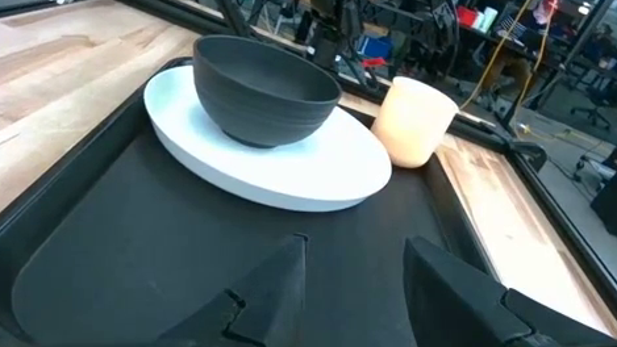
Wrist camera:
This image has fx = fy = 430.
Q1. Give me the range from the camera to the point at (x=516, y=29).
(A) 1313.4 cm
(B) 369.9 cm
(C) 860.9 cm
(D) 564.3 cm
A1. B

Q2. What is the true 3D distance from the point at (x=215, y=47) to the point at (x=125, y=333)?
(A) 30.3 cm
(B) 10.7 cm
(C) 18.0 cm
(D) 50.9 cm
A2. A

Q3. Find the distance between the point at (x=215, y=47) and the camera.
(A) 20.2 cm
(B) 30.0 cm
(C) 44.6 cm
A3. C

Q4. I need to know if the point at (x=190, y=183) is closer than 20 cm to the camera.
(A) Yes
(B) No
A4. B

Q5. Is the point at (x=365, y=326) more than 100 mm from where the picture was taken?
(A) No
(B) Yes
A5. B

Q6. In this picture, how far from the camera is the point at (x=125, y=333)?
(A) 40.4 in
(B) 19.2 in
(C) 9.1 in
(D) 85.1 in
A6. C

